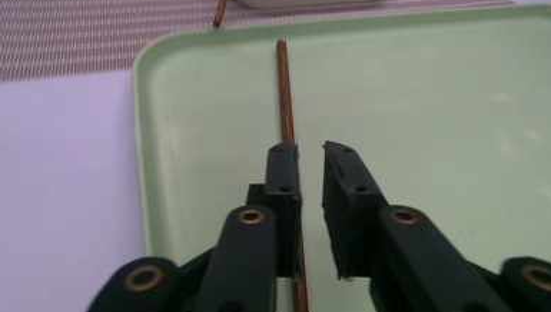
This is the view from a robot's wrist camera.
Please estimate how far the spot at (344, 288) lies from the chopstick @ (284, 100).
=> 106 mm.
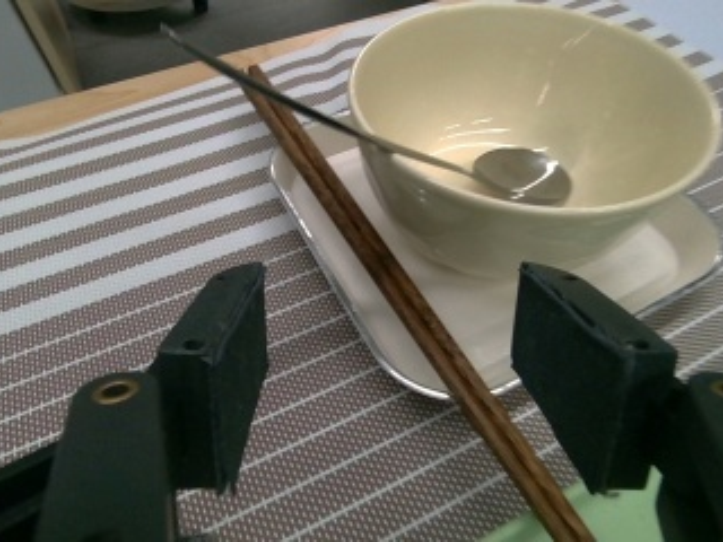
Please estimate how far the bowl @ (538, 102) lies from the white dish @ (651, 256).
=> 81 mm.
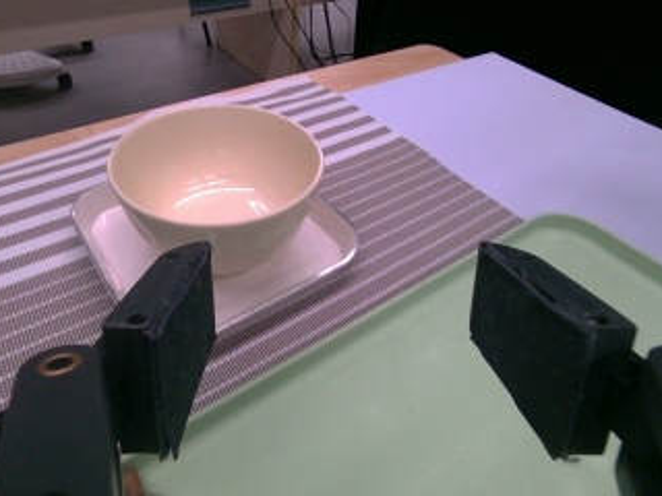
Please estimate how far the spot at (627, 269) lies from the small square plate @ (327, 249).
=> 208 mm.
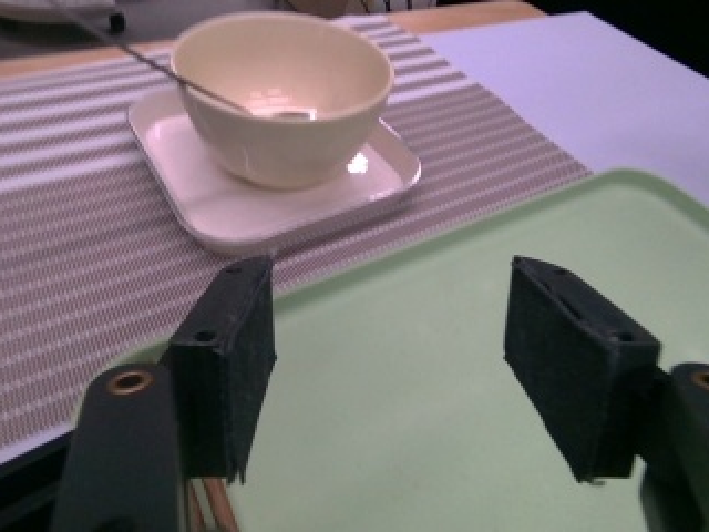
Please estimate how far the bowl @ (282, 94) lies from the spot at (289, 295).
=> 155 mm.
